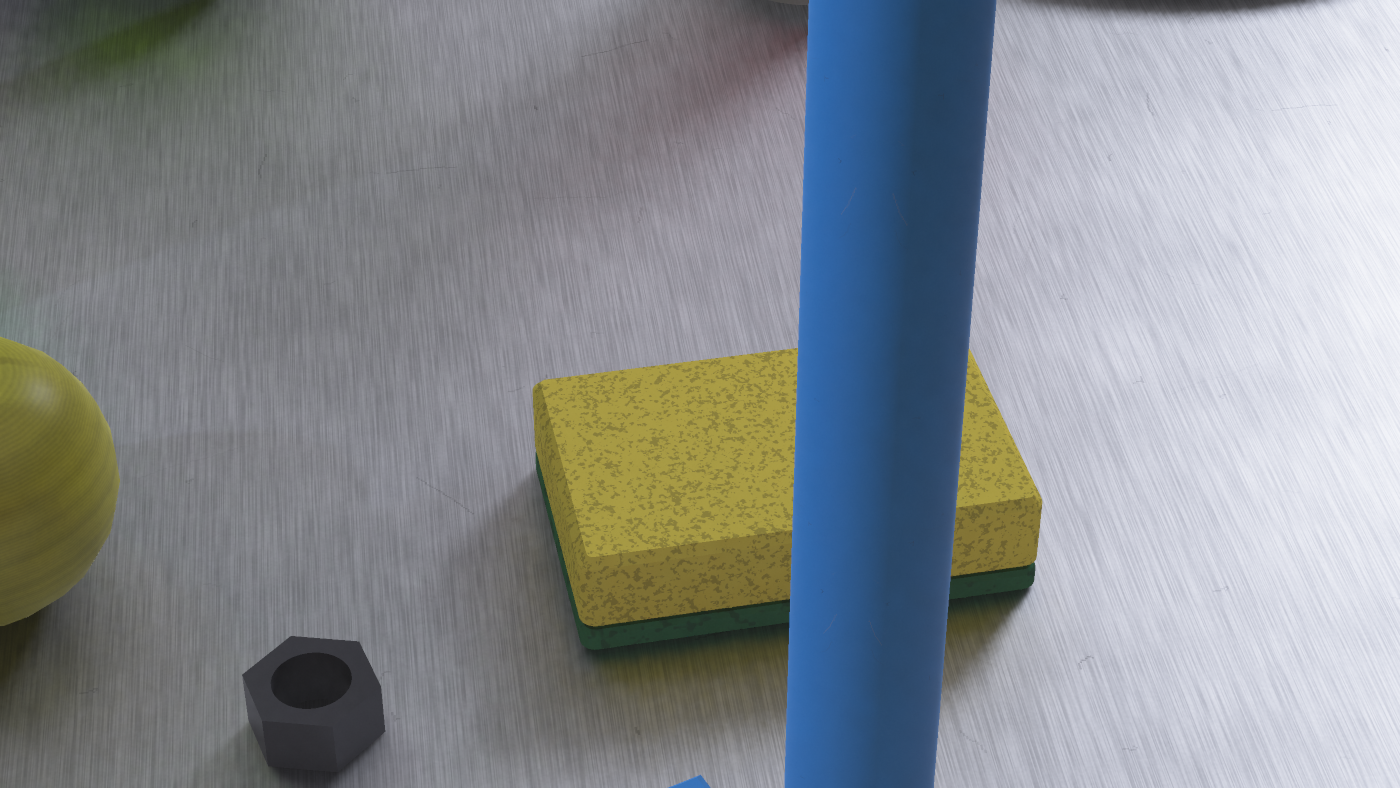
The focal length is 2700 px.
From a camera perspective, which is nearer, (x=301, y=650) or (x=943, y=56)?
(x=943, y=56)

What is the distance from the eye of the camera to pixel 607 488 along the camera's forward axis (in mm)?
594

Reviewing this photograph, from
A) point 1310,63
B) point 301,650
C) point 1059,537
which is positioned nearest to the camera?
point 301,650

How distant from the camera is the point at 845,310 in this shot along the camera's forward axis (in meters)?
0.368

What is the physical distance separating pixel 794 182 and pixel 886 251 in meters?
0.380

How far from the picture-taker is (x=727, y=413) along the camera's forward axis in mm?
616

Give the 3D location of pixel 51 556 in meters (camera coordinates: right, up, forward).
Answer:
(-0.137, -0.034, 0.572)

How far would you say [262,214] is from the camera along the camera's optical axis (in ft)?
2.379

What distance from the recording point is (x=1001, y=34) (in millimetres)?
801

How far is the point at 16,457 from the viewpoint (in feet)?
1.846

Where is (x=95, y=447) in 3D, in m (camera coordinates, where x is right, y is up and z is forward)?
(-0.130, -0.011, 0.579)

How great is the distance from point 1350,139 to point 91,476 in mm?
371

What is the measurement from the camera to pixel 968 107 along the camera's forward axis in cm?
35.1

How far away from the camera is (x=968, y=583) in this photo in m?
0.602

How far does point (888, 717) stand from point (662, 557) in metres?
0.169

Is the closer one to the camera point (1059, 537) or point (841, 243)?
point (841, 243)

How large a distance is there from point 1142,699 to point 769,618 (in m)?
0.083

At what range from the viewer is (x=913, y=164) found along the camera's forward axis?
0.352m

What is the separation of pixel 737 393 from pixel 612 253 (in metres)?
0.102

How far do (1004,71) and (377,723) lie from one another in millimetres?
313

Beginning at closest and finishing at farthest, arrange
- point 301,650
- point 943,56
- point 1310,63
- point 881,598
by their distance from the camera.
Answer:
point 943,56, point 881,598, point 301,650, point 1310,63

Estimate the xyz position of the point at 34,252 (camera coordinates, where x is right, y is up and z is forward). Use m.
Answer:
(-0.175, 0.037, 0.711)
